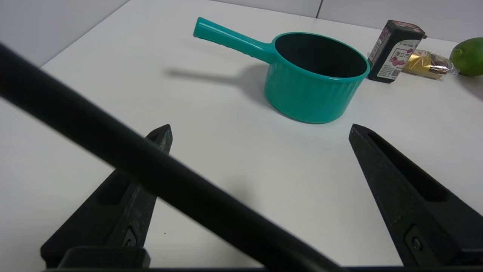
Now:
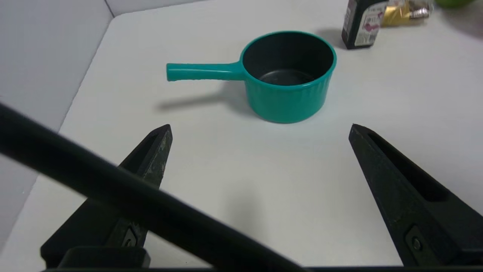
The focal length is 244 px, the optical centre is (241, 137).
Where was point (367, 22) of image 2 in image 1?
[395, 56]
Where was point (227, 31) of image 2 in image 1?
[254, 32]
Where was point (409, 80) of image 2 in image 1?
[427, 119]
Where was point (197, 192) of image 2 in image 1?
[189, 160]
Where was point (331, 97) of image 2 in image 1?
[350, 112]
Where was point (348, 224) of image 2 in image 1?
[357, 236]
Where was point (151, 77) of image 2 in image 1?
[168, 46]
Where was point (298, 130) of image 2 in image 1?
[312, 131]
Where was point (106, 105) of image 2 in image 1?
[111, 55]
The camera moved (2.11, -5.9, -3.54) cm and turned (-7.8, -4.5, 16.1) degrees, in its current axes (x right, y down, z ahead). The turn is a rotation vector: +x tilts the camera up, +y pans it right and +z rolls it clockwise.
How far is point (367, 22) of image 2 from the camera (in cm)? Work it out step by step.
Match in image 1: (395, 56)
Lens distortion: small
Without the rotation = (395, 56) rotated by (7.8, 4.5, -16.1) degrees = (398, -37)
Parallax in y = -37 - 22 = -59 px
Pixels from centre = -37 - 137 = -174 px
Depth = (focal length * move down - pixels from centre * move ahead) / parallax = (244 * (-5.9) - (-174) * (-3.54)) / (-59) = (-1439.6 - 615.96) / (-59) = -2055.56 / (-59) = 34.8 cm
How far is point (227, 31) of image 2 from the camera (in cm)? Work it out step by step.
Match in image 1: (254, 32)
Lens distortion: small
Without the rotation = (254, 32) rotated by (7.8, 4.5, -16.1) degrees = (238, -12)
Parallax in y = -12 - 31 = -43 px
Pixels from centre = -12 - 137 = -149 px
Depth = (focal length * move down - pixels from centre * move ahead) / parallax = (244 * (-5.9) - (-149) * (-3.54)) / (-43) = (-1439.6 - 527.46) / (-43) = -1967.06 / (-43) = 45.7 cm
